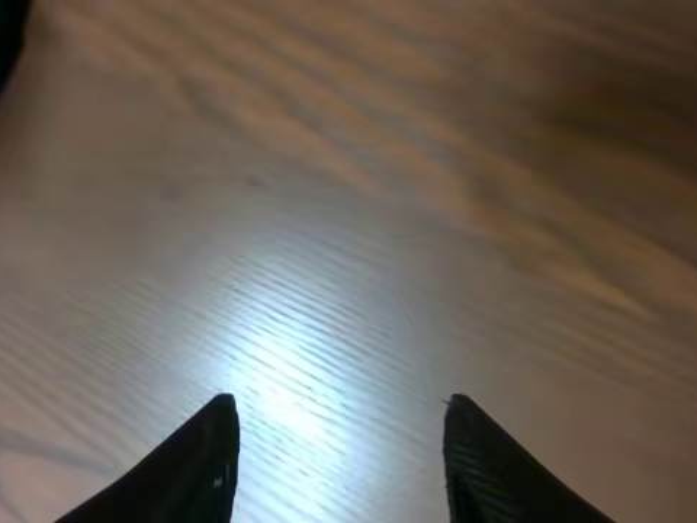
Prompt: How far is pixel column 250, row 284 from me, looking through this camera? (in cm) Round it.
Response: Approximately 21 centimetres.

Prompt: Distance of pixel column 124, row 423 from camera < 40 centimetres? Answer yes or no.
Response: Yes.

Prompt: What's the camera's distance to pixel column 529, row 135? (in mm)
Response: Approximately 173 millimetres.

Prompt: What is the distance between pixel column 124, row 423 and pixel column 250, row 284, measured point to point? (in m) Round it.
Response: Approximately 0.10 metres.

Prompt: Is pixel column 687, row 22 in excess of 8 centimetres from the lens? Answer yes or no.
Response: Yes.

